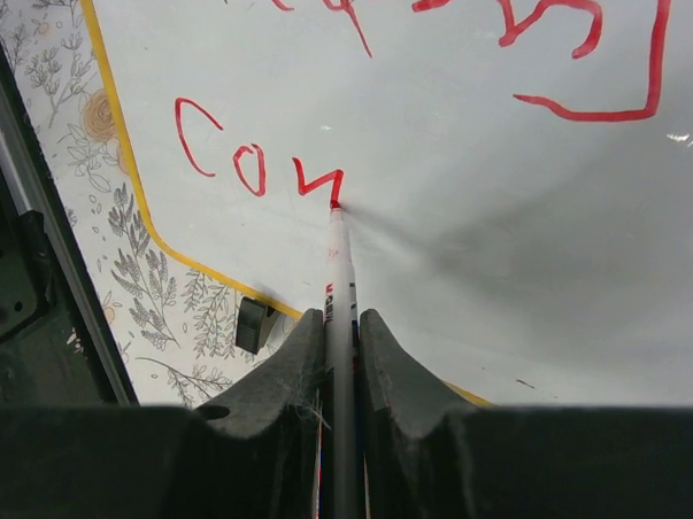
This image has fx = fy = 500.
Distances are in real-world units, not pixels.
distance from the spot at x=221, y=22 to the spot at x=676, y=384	195 millimetres.
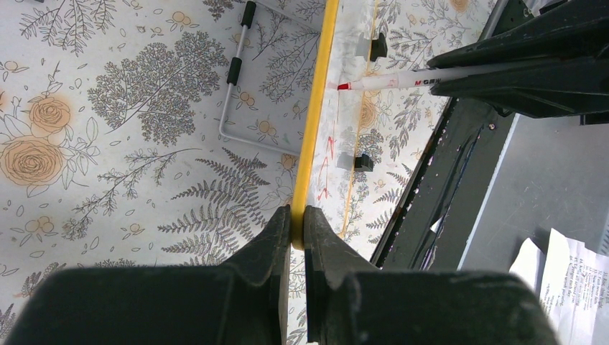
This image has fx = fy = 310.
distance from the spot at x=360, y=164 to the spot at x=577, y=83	218 millimetres.
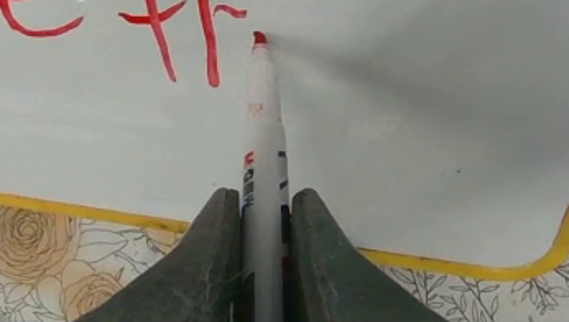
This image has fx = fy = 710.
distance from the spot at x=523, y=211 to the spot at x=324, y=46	80 millimetres.
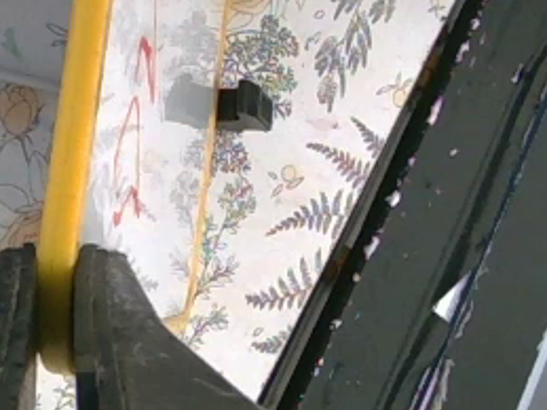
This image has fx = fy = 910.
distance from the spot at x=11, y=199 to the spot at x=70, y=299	207 millimetres.
